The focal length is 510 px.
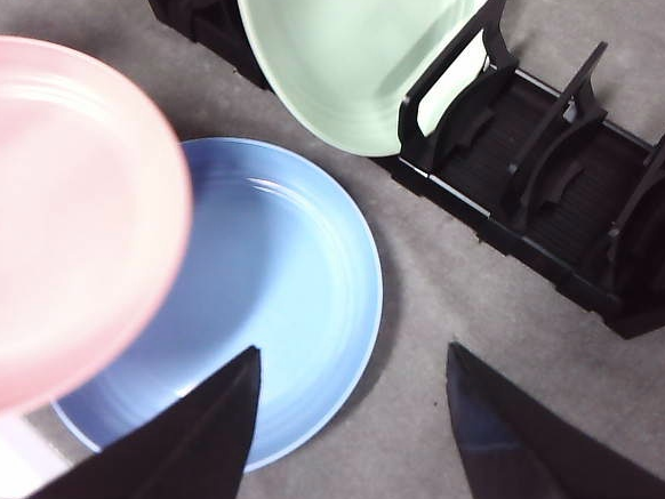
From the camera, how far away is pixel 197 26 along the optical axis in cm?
37.2

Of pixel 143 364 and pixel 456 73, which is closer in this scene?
pixel 143 364

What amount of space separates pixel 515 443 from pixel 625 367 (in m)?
0.265

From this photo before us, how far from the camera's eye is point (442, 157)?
1.089ft

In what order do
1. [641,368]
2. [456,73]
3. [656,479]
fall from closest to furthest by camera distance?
1. [656,479]
2. [641,368]
3. [456,73]

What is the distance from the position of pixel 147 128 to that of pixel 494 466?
265 mm

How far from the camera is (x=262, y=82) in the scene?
36.6cm

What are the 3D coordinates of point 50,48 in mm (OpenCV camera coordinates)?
(-152, -109, 283)

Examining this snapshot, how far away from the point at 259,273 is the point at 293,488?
0.405ft

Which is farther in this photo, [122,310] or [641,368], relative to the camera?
[641,368]

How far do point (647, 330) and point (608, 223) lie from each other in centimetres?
7.4

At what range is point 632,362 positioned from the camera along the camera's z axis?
30.0cm

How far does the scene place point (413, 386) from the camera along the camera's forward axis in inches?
11.85

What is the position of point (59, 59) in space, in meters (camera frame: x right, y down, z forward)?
(-0.150, -0.105, 0.288)

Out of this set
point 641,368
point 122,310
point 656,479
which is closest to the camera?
point 656,479

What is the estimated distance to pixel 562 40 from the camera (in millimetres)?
375

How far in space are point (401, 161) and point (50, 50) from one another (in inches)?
8.18

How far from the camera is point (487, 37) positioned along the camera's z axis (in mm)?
328

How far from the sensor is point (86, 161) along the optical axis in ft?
0.986

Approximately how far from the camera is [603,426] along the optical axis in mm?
289

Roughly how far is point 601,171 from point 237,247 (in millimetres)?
244

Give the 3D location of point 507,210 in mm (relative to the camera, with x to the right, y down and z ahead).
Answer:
(105, -23, 305)

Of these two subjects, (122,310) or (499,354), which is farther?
(499,354)
